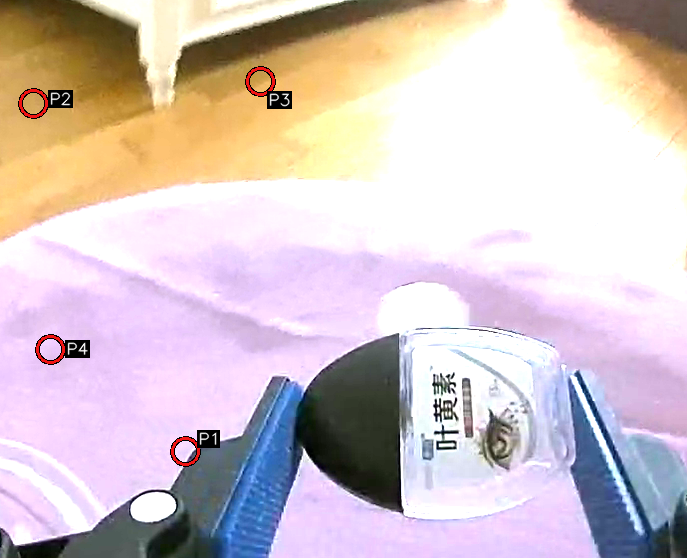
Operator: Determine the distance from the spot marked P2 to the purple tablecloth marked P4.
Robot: ~5.5 feet
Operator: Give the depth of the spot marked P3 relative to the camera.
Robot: ~5.8 feet
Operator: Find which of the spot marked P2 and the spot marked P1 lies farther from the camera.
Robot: The spot marked P2
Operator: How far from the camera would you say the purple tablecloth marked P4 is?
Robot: ~0.9 feet
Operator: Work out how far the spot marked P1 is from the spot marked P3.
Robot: ~5.5 feet
